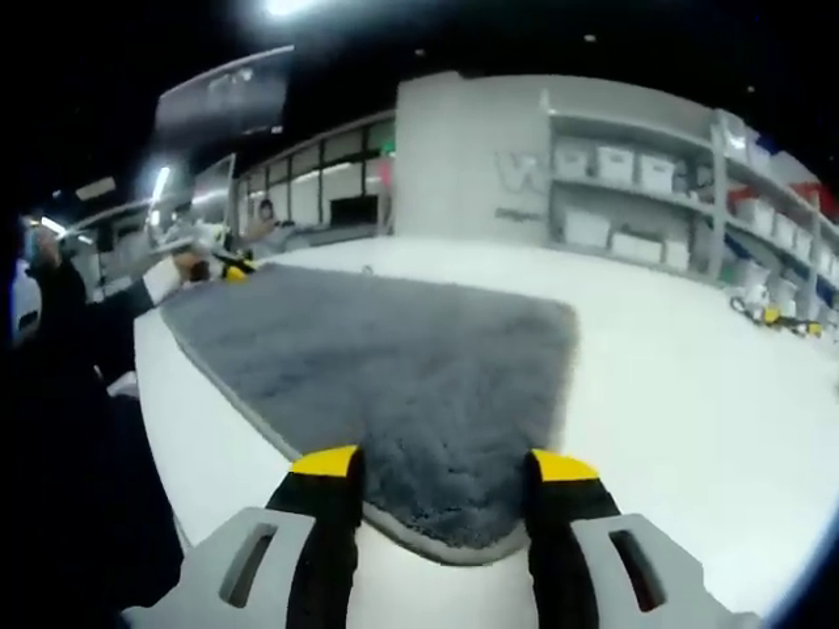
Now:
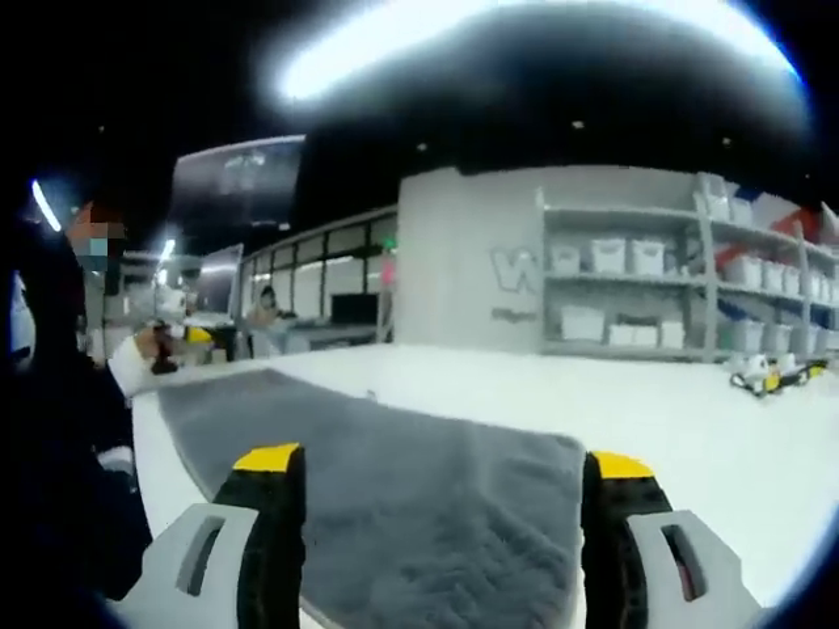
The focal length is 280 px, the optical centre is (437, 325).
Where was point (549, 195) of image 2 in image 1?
[555, 100]
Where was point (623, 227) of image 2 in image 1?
[632, 140]
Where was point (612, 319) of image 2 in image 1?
[617, 228]
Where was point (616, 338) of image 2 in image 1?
[620, 247]
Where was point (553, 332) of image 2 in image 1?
[557, 234]
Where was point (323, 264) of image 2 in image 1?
[319, 172]
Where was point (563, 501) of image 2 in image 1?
[555, 353]
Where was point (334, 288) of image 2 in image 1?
[332, 194]
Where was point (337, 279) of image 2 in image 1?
[335, 185]
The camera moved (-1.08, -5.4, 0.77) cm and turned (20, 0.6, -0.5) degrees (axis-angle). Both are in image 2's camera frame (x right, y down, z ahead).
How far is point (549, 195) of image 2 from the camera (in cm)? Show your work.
Same point in image 1: (555, 100)
Lens distortion: too large to triangulate
Depth by eye ≈ 256.4 cm
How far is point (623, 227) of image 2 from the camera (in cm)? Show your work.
Same point in image 1: (632, 140)
Lens distortion: too large to triangulate
Depth by eye ≈ 205.1 cm
